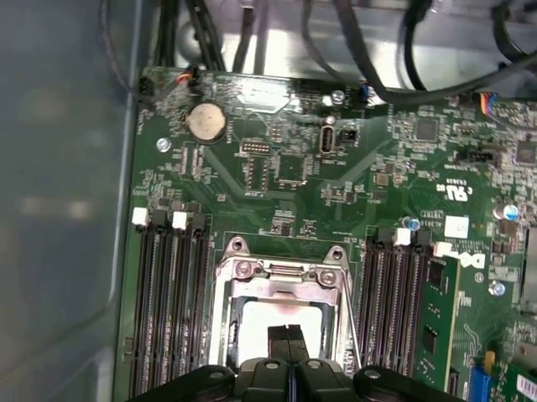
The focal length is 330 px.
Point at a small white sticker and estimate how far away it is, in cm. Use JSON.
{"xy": [456, 226], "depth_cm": 18.7}
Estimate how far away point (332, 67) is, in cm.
19.9
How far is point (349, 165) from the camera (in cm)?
18.6
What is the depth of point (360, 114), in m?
0.186
